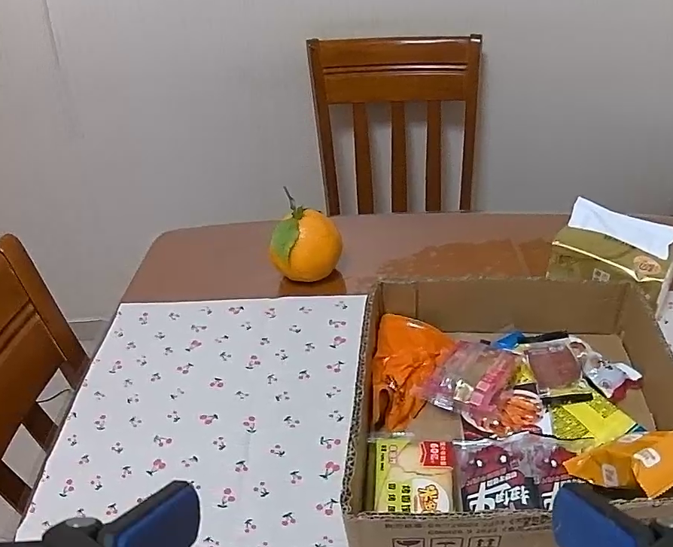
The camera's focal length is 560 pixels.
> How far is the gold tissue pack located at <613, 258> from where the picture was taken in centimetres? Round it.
~53 centimetres
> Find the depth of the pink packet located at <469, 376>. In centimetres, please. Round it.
~43 centimetres
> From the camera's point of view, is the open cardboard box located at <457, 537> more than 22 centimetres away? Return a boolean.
true
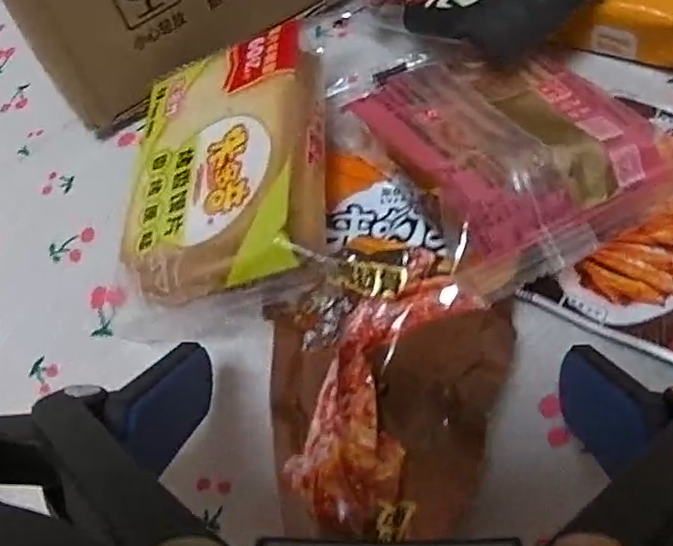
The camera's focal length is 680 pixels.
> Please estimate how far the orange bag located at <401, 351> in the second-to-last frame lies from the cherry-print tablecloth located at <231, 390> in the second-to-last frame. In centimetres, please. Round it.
~16 centimetres
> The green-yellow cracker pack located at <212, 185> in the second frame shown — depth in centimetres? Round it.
~17 centimetres
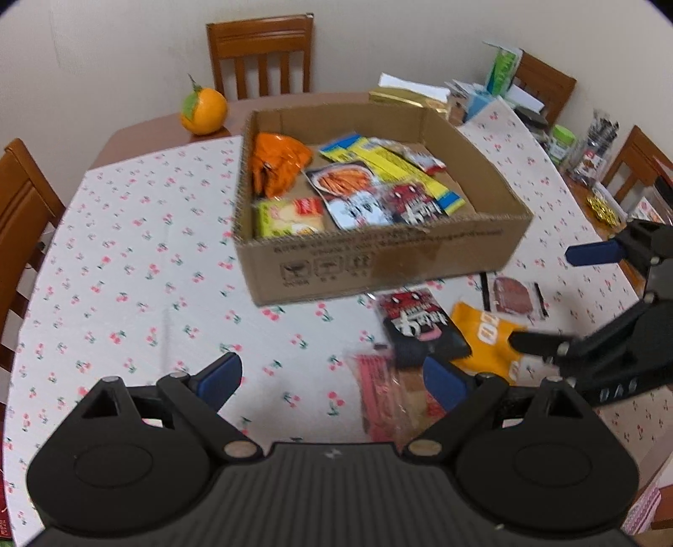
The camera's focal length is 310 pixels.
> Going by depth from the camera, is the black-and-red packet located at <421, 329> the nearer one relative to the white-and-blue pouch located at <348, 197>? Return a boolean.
true
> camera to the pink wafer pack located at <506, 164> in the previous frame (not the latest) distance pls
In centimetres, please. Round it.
~15 centimetres
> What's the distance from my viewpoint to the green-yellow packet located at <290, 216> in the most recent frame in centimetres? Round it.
~27 centimetres
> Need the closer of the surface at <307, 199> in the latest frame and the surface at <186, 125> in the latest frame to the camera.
the surface at <307, 199> in the latest frame
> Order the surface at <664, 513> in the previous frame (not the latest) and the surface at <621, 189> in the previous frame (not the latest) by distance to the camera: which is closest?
the surface at <664, 513> in the previous frame (not the latest)
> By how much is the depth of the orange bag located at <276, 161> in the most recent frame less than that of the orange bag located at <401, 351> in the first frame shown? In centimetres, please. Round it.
14 centimetres
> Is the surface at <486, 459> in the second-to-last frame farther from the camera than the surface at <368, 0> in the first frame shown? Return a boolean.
false
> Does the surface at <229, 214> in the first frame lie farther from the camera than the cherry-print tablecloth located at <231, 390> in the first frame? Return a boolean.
true
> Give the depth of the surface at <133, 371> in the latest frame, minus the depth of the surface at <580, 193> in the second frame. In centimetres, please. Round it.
6 centimetres
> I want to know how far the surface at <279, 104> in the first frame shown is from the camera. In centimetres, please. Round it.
~131 centimetres
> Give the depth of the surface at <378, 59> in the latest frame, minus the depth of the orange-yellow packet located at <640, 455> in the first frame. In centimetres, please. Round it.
74 centimetres
